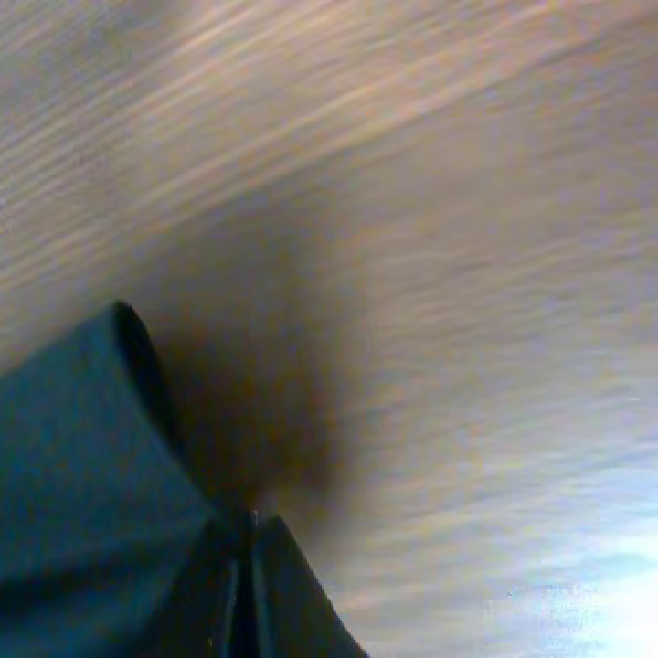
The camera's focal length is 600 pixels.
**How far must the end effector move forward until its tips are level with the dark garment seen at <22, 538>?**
33mm

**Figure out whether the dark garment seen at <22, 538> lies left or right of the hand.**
Left

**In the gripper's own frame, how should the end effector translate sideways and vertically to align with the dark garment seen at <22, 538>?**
Left by 52mm, down by 31mm

